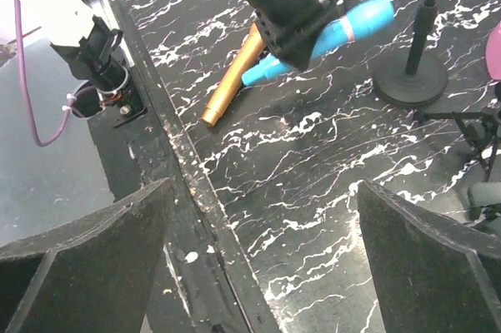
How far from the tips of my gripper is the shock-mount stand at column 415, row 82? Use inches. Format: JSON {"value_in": 16.6}
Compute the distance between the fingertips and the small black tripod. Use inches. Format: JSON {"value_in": 13.0}
